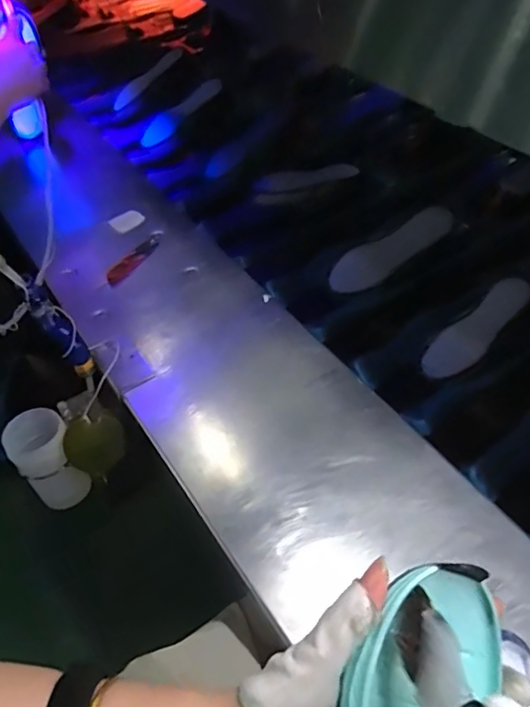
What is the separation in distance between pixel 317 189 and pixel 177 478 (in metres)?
0.514

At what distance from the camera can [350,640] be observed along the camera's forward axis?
26.0 cm

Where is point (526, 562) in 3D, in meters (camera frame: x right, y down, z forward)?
(0.232, 0.185, 0.488)

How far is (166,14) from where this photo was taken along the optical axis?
5.055 ft

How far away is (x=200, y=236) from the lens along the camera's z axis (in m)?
0.832

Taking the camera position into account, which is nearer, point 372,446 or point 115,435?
point 372,446

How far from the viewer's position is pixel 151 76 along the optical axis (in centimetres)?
121.0

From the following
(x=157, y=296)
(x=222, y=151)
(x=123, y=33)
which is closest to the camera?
(x=157, y=296)

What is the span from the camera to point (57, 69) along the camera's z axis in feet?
4.767

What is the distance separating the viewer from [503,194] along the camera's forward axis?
88.9cm

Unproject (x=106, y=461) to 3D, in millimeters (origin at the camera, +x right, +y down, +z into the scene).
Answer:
(-191, 130, 662)

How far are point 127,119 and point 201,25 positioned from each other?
1.413 ft

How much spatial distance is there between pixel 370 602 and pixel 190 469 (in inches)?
13.03

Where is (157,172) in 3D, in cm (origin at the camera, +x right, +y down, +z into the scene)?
(-19.7, -33.4, 101.4)

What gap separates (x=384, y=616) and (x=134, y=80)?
1237mm

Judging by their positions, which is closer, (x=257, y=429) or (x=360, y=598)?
(x=360, y=598)

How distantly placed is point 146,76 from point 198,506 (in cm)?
102.9

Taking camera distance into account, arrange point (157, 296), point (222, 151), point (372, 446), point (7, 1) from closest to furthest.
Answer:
point (372, 446) < point (157, 296) < point (7, 1) < point (222, 151)

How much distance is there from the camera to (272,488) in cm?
55.1

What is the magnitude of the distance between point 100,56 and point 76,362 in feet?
3.655

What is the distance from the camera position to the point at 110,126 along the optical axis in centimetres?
115.9

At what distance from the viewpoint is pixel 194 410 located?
614 millimetres

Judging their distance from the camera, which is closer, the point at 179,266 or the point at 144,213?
the point at 179,266
